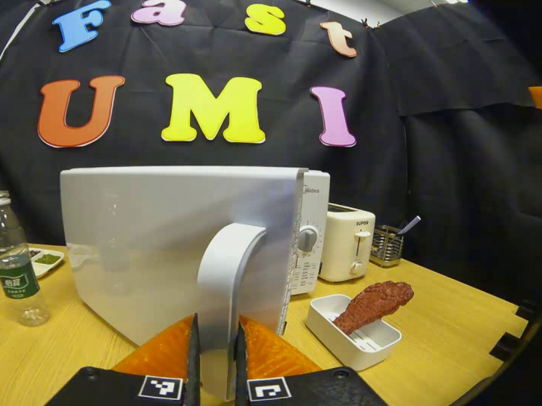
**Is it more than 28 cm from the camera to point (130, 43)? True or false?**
true

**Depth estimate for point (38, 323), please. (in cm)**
about 16.9 cm

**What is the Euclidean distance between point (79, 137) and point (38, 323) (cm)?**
about 63.9 cm

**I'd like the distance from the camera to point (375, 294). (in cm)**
about 28.3 cm

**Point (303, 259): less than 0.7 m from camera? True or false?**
true

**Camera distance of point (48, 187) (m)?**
about 0.512 m

